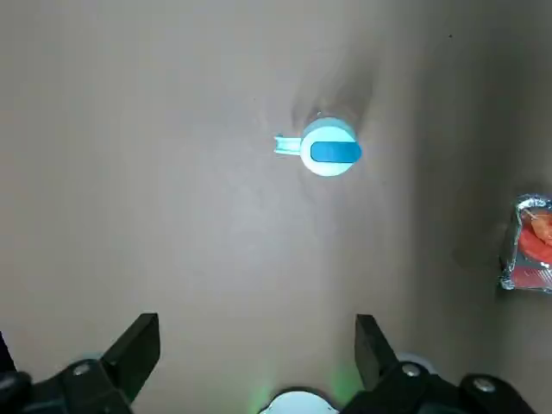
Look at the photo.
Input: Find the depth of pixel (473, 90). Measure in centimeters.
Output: 49
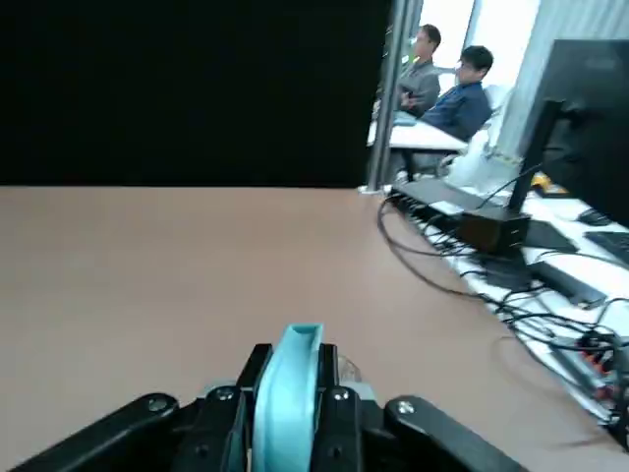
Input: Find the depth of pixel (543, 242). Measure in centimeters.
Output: 94
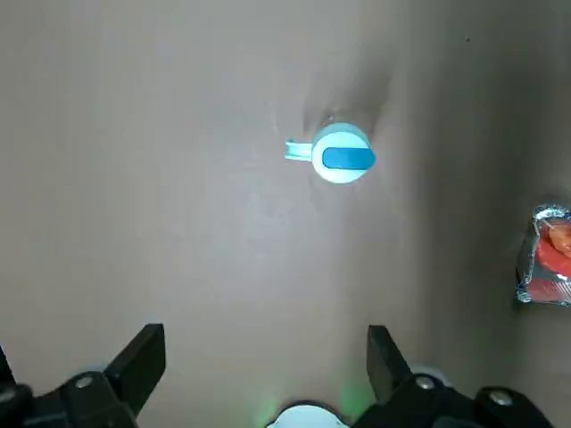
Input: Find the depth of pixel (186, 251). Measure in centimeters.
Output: 63
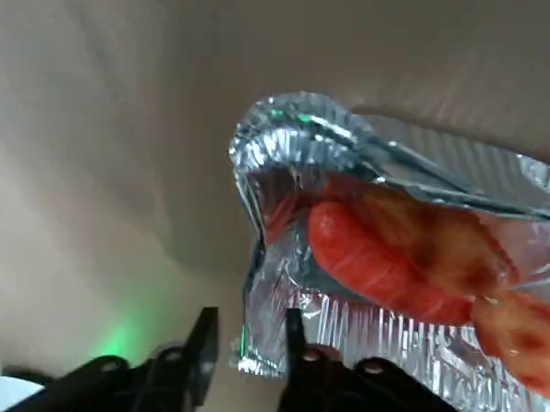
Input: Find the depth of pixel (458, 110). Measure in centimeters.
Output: 13
